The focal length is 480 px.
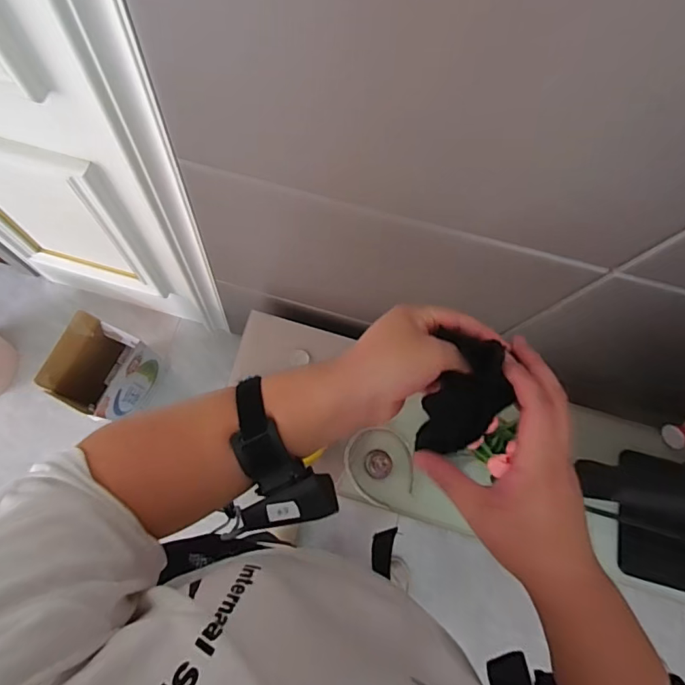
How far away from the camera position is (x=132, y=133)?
1.838 feet

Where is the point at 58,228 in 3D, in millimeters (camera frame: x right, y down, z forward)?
(-691, -276, 1060)

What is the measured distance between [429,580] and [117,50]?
4.717ft

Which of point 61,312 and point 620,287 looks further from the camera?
point 61,312

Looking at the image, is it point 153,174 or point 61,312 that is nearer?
point 153,174

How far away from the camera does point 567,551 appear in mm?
359

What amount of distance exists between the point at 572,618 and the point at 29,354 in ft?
5.10

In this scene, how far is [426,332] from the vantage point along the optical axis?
393 mm

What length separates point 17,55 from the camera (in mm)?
454

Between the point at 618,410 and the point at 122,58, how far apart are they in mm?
1180

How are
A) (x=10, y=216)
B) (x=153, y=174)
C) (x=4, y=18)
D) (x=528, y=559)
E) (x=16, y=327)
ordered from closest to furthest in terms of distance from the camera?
(x=528, y=559) < (x=4, y=18) < (x=153, y=174) < (x=10, y=216) < (x=16, y=327)

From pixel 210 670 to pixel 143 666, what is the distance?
0.03 meters

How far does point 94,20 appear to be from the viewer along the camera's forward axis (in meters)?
0.40

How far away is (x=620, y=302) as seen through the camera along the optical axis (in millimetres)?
1122

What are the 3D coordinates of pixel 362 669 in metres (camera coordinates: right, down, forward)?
(0.008, 0.177, 0.289)

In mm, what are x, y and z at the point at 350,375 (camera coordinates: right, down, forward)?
(4, 22, 353)

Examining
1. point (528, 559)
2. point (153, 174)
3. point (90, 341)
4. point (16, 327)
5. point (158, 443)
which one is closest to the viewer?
point (158, 443)

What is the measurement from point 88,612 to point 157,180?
23.00 inches

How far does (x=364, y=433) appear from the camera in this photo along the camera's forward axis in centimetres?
101.0

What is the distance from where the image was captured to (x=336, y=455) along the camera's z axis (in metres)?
1.01

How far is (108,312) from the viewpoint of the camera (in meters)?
1.42

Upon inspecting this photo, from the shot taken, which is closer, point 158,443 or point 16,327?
point 158,443

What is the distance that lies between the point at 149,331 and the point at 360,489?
0.83 meters
